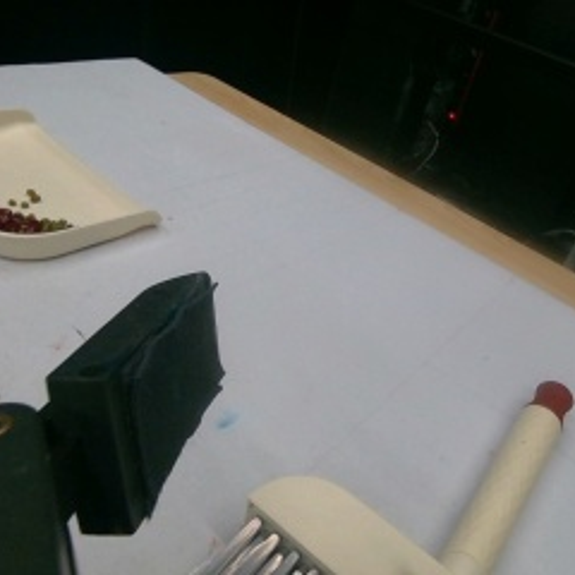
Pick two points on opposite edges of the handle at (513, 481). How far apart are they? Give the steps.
Actual size ≈ 2.0 cm
Endpoints: (490, 469), (530, 491)
Size in pixels = √((530 − 490)² + (491 − 469)²) = 46 px
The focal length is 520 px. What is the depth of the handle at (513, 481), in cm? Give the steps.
Distance from the camera = focal length × actual size ÷ size in pixels = 520 × 2.0 ÷ 46 = 22.6 cm
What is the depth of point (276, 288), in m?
0.341
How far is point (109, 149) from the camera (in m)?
0.429
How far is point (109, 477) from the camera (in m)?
0.068
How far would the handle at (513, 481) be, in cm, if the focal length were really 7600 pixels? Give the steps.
Distance from the camera = focal length × actual size ÷ size in pixels = 7600 × 2.0 ÷ 46 = 330.4 cm
